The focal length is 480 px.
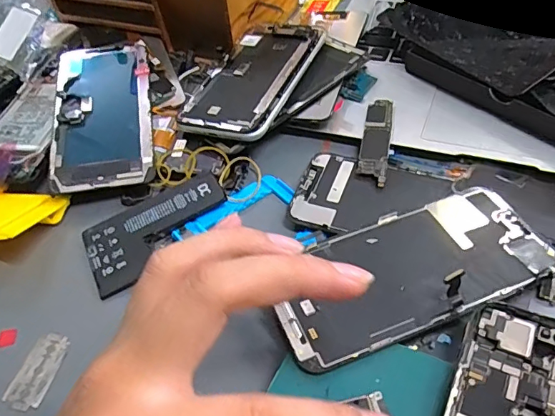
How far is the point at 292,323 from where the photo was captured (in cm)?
24.5

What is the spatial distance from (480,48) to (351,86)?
0.10 m

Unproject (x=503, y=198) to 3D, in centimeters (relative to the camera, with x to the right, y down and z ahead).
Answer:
(14.0, -0.6, 29.9)

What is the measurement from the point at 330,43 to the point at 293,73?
0.06 meters

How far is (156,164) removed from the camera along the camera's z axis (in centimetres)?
35.1

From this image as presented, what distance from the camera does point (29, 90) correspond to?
411mm

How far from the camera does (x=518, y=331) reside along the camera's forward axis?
0.22 m

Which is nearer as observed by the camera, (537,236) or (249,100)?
(537,236)

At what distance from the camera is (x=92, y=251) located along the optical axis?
1.018 feet

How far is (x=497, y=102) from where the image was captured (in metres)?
0.34

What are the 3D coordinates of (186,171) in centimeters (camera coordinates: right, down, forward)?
(-6.5, -2.6, 34.5)

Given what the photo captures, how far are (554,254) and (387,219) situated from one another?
0.09 metres

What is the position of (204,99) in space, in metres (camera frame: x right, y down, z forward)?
(-0.057, -0.084, 0.373)

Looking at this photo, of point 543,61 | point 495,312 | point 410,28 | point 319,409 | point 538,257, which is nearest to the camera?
point 319,409

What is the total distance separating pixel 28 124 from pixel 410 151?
293 mm

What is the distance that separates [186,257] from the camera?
0.608 feet

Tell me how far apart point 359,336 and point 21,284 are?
0.21m

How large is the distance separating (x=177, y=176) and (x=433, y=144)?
0.605ft

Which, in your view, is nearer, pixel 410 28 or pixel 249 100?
pixel 249 100

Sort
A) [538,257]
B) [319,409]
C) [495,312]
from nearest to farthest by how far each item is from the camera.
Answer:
[319,409] → [495,312] → [538,257]

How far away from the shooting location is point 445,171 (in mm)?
328

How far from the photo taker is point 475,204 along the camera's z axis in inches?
11.63

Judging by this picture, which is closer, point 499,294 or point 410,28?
point 499,294
